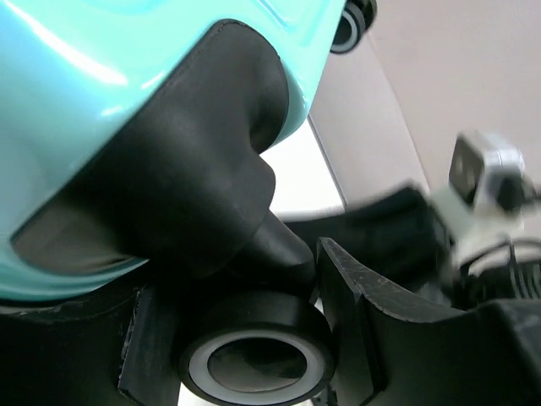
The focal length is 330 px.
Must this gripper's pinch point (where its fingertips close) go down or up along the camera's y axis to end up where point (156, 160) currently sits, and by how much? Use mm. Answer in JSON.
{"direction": "up", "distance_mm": 26}

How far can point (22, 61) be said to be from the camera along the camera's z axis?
62 millimetres

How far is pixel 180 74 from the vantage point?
8.0 centimetres

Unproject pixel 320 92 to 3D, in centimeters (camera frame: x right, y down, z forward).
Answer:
(9.9, -23.7, 71.3)

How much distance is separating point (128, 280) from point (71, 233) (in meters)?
0.02

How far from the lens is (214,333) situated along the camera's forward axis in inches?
4.01

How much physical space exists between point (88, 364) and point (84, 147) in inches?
1.65

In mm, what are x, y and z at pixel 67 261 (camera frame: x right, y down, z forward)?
(-53, 15, 85)

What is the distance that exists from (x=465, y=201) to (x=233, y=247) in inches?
7.77

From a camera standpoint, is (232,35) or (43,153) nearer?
(43,153)

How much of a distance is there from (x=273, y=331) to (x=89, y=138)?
0.240 ft

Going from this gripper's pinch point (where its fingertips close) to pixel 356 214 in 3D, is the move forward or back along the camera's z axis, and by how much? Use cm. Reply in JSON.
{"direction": "forward", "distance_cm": 10.1}

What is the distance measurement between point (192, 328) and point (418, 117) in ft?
2.16

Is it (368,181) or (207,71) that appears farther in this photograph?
(368,181)

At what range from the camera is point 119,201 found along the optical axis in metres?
0.08

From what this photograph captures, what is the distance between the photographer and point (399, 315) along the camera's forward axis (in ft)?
0.21

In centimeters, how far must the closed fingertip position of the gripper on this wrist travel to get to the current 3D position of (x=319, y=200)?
46.0

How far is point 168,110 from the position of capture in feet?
0.25

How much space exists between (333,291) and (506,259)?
0.688 feet

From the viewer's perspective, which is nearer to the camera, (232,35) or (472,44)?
(232,35)

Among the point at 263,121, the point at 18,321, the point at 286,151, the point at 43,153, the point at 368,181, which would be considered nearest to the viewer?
the point at 18,321

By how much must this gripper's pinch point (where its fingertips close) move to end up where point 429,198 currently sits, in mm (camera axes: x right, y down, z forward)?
(121, -21, 98)

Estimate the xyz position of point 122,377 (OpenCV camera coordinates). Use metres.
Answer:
(-0.033, 0.037, 0.072)

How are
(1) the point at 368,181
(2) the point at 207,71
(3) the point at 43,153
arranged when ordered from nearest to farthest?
1. (3) the point at 43,153
2. (2) the point at 207,71
3. (1) the point at 368,181

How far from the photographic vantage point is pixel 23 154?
2.65 inches

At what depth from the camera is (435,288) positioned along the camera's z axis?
0.764 feet

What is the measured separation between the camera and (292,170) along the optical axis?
21.96 inches
